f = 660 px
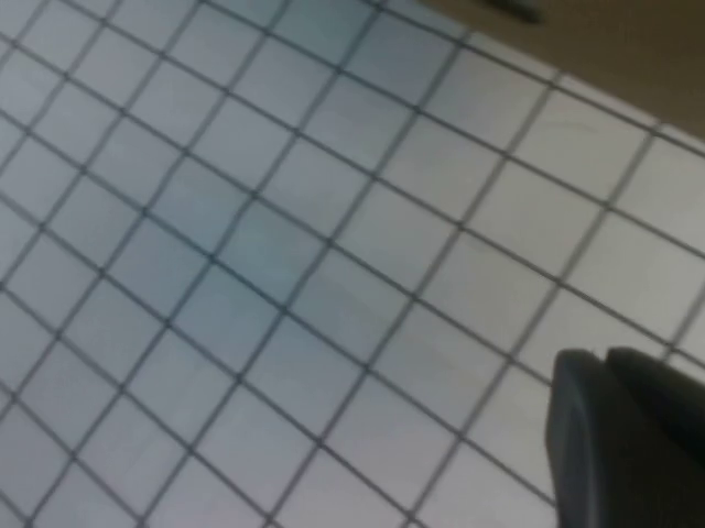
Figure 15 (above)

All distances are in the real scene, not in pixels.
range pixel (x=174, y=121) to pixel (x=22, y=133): 10.2 centimetres
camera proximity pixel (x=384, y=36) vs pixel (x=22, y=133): Pixel (x=384, y=36)
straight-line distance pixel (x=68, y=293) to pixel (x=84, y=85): 12.8 centimetres
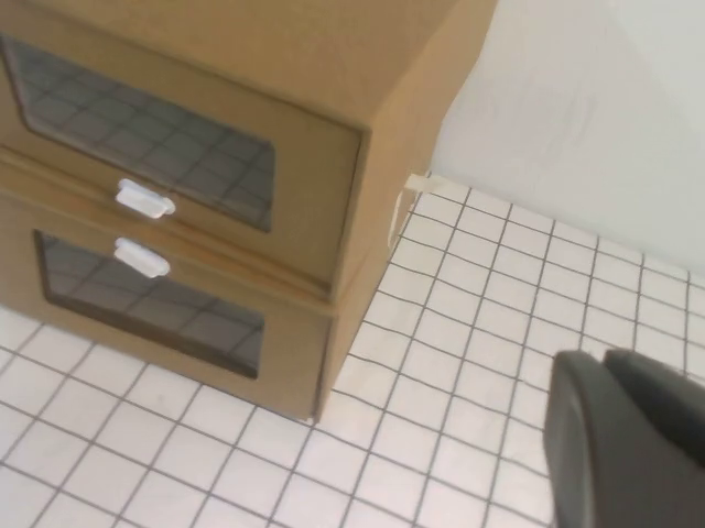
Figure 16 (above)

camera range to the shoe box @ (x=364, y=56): 37.0 centimetres
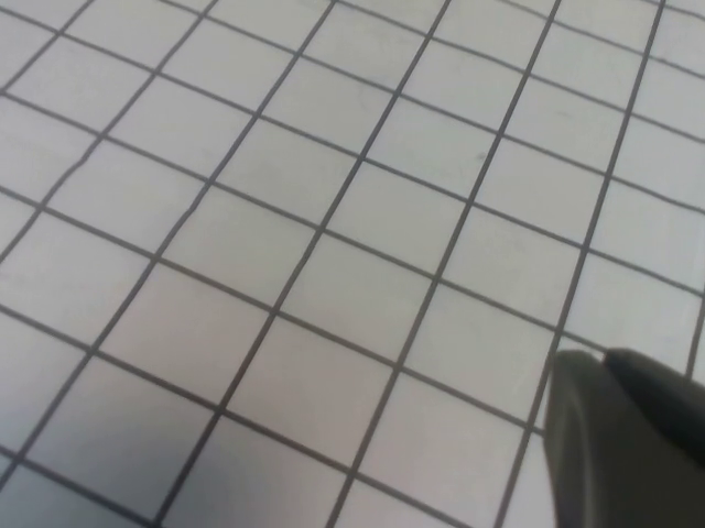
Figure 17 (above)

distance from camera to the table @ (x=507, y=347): 23.9 centimetres
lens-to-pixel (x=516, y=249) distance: 25.9 centimetres
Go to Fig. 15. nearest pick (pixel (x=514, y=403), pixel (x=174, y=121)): Pixel (x=514, y=403)
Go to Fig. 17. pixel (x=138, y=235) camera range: 24.8 centimetres
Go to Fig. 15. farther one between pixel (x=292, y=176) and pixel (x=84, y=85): Pixel (x=84, y=85)
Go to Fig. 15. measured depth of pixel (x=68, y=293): 36.1 centimetres
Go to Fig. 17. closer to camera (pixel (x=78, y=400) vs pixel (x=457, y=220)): Pixel (x=78, y=400)
